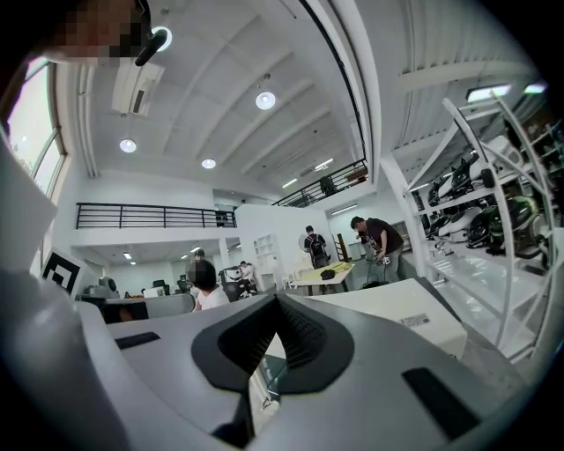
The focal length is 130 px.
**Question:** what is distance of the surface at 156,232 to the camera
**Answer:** The camera is separated from the surface at 156,232 by 301.1cm.

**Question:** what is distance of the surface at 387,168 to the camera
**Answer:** The camera is separated from the surface at 387,168 by 194.4cm.

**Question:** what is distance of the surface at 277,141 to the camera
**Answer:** The camera is separated from the surface at 277,141 by 452.3cm.

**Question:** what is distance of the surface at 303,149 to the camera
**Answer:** The camera is separated from the surface at 303,149 by 515.8cm.

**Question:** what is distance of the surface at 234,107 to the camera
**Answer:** The camera is separated from the surface at 234,107 by 312.6cm.

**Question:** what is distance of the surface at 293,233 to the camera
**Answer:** The camera is separated from the surface at 293,233 by 400.1cm.

